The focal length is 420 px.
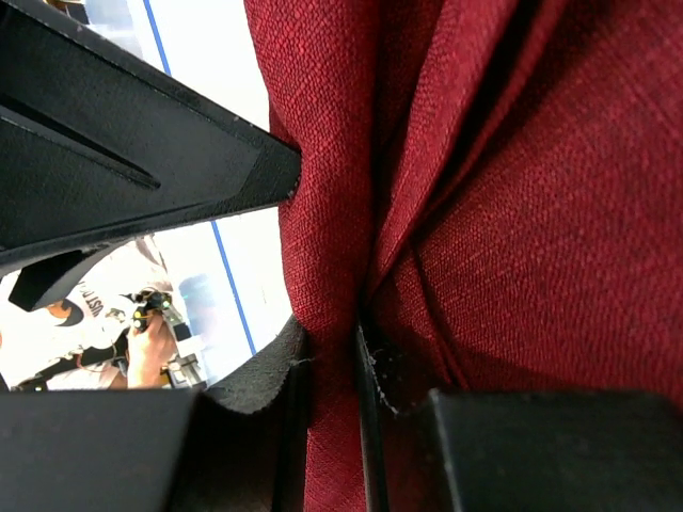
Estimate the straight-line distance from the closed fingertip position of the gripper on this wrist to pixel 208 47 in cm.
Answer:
15.8

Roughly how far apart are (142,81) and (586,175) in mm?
91

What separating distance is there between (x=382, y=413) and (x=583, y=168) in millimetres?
55

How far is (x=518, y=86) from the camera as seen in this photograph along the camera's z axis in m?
0.07

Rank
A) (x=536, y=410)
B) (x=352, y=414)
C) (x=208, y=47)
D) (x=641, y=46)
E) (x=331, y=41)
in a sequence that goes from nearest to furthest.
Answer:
(x=536, y=410) → (x=641, y=46) → (x=331, y=41) → (x=352, y=414) → (x=208, y=47)

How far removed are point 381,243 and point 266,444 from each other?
0.06 meters

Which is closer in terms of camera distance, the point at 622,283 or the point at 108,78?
the point at 622,283

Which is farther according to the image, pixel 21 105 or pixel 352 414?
pixel 352 414

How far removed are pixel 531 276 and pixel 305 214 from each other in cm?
5.3

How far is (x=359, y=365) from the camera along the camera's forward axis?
11.8 cm

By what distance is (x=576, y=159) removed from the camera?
2.78 inches

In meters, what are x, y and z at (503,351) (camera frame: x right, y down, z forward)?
(0.037, 0.021, 0.093)

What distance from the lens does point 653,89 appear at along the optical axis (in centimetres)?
6.1

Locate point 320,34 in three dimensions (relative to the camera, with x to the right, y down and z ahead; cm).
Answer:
(-0.4, -4.5, 8.5)

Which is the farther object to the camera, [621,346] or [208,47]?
[208,47]

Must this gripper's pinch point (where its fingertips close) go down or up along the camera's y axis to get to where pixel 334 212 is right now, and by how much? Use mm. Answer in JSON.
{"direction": "up", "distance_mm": 32}

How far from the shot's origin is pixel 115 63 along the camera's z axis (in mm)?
88

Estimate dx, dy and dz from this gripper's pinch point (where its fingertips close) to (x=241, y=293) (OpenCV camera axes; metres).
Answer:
(-0.069, 0.006, 0.153)

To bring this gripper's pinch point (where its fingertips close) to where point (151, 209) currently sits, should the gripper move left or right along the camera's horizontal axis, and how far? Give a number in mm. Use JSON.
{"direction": "left", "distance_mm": 42}

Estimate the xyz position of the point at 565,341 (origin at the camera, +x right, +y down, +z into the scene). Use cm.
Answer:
(4.4, 1.7, 8.2)

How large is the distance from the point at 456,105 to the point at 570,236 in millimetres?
32

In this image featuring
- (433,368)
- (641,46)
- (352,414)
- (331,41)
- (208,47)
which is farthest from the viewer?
(208,47)

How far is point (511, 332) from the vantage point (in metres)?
0.09

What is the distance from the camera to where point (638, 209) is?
0.216 feet

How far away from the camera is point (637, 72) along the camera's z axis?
6.2 centimetres

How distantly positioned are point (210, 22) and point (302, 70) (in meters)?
0.14

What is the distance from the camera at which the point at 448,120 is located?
82 mm
